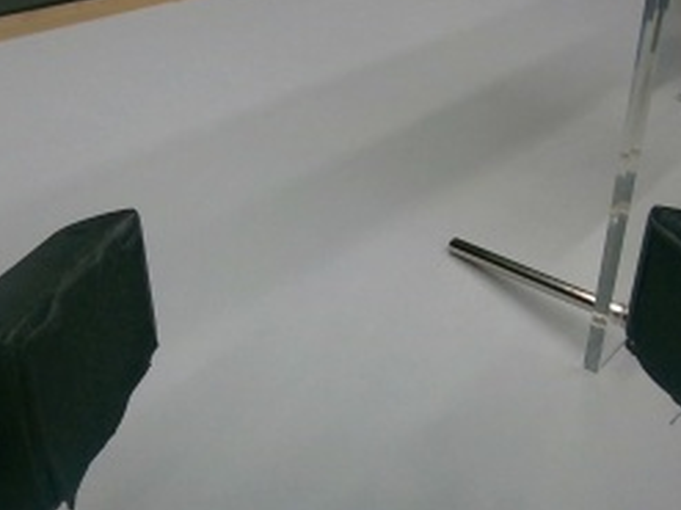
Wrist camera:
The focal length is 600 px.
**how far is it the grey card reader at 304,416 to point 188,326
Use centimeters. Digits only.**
Can't see any grey card reader

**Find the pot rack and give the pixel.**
Not in this picture

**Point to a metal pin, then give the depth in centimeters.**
519,271, 21.3 centimeters

